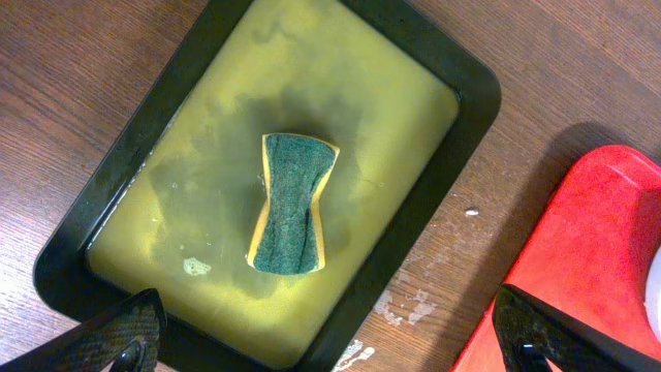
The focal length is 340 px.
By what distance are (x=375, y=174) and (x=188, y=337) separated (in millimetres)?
177

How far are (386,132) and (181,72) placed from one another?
5.73 inches

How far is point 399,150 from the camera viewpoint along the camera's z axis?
25.6 cm

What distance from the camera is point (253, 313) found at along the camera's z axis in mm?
247

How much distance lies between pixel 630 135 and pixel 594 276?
0.420 ft

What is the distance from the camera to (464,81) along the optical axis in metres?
0.243

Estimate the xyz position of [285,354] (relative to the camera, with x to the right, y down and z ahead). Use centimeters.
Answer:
(-3.4, 12.7, 25.2)

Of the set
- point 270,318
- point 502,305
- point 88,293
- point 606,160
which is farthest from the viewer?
point 606,160

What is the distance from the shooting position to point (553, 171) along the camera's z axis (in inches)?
11.15

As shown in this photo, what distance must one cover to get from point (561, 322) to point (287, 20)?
0.235 m

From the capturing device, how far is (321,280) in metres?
0.253

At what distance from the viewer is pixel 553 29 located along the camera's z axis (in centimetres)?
27.3

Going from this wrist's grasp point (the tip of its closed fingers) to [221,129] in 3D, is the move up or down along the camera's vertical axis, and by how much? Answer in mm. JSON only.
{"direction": "up", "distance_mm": 74}

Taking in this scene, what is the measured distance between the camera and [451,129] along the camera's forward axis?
258 mm

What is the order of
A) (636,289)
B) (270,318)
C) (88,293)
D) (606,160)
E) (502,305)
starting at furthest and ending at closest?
(636,289)
(606,160)
(270,318)
(88,293)
(502,305)

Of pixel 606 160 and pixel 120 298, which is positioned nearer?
pixel 120 298

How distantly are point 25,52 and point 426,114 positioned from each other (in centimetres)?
27.5

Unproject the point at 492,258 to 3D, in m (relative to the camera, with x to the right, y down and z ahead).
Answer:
(0.135, 0.060, 0.280)

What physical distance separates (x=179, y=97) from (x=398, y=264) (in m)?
0.182

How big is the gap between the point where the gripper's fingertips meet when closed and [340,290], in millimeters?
167

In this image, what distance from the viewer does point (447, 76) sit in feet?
0.823

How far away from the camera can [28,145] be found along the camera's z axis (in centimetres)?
21.8

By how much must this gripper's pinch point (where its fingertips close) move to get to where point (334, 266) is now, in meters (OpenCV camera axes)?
(0.003, 0.026, 0.159)

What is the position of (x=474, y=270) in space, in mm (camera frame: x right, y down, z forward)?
(119, 69, 278)

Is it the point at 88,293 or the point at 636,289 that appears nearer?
the point at 88,293

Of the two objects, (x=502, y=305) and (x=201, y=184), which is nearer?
(x=502, y=305)

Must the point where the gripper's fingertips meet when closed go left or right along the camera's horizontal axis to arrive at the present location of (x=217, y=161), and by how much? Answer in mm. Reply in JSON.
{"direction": "left", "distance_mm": 79}
